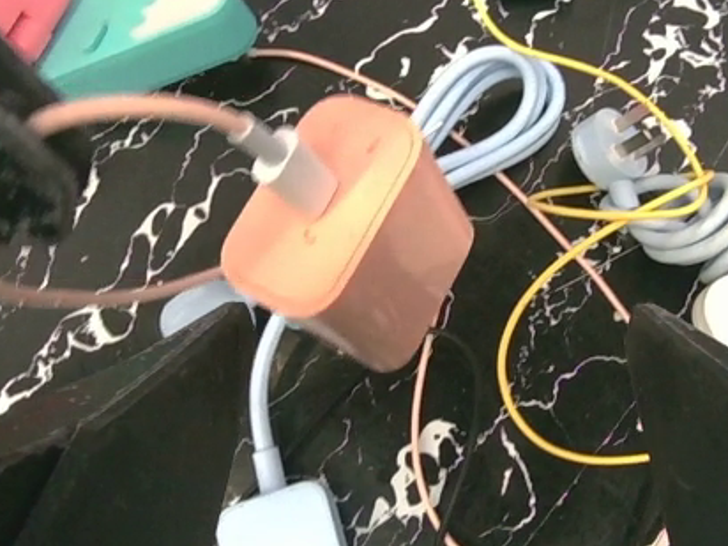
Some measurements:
What depth would a depth sensor at the camera report for the spot at x=614, y=154?
[1] 0.30 m [2] 0.20 m
=> [1]
Which one is farther, camera-wise: the spot at x=394, y=250 or the spot at x=424, y=444?
[1] the spot at x=424, y=444 [2] the spot at x=394, y=250
=> [1]
Let me check the distance from the spot at x=147, y=396 to the spot at x=310, y=273.
[1] 0.03 m [2] 0.02 m
=> [1]
